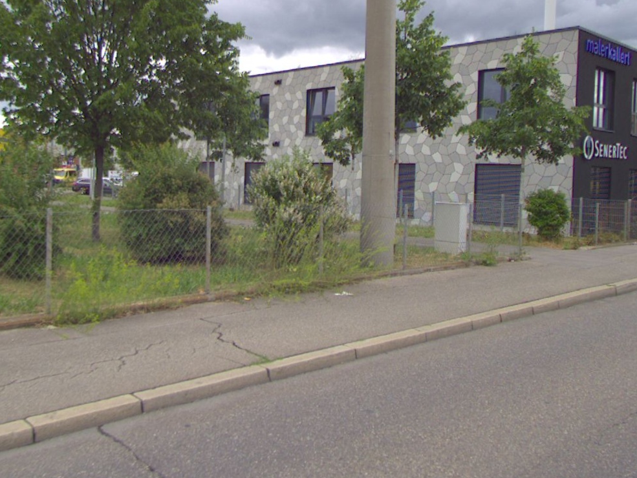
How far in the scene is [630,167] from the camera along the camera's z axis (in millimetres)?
29241

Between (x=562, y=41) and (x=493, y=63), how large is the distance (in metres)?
2.80

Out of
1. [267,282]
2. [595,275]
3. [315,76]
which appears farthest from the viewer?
[315,76]

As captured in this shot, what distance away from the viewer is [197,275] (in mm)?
9463

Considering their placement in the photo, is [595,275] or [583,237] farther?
[583,237]

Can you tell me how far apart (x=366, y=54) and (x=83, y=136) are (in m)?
6.46

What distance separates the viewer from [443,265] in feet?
36.8

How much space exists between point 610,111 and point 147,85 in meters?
21.6

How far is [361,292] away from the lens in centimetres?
845

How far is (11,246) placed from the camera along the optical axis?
26.2 ft

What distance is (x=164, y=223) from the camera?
10.4 metres

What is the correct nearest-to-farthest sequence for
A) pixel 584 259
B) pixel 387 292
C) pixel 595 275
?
pixel 387 292
pixel 595 275
pixel 584 259

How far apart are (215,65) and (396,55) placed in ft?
14.9

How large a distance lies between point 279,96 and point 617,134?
54.9 feet

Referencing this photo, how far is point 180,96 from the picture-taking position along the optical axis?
1406 cm

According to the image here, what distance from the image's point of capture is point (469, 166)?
28422 millimetres

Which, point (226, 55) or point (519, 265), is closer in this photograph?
point (519, 265)

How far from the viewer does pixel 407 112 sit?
1286cm

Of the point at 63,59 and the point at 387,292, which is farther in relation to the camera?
the point at 63,59

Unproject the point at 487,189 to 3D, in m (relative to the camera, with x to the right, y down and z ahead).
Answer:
(6.93, -2.03, 28.12)

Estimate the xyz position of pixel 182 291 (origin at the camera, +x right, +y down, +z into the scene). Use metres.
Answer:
(-1.74, 0.65, 8.10)

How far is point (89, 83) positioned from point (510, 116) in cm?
1120

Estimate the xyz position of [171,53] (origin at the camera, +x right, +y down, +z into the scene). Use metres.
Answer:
(-3.46, -4.21, 14.58)
